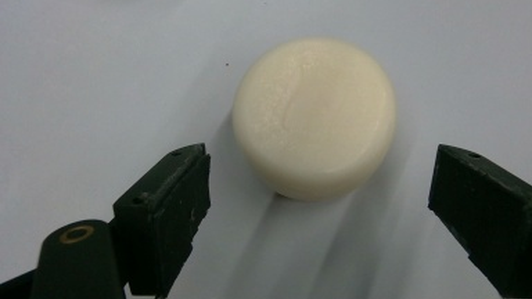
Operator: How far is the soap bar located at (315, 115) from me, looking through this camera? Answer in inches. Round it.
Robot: 4 in.
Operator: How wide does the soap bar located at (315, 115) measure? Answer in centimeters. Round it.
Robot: 6 cm.
